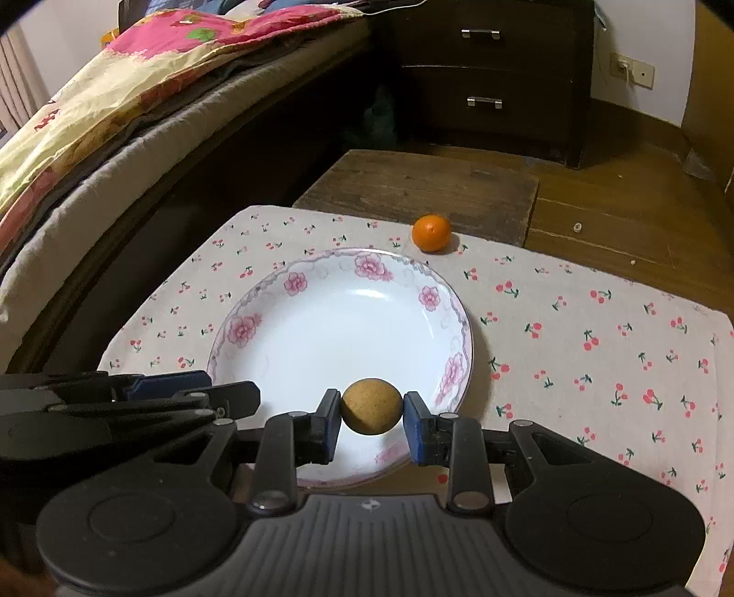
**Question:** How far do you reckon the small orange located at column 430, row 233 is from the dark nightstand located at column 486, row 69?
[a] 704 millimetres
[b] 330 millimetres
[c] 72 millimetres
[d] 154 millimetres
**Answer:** [a]

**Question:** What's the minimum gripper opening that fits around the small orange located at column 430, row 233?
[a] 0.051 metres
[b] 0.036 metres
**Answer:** [b]

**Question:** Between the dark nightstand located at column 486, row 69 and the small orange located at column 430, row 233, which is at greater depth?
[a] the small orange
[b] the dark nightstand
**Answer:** [b]

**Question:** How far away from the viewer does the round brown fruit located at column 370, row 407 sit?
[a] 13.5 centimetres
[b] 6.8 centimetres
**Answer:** [a]

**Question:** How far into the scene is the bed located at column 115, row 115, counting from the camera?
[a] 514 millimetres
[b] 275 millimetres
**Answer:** [b]

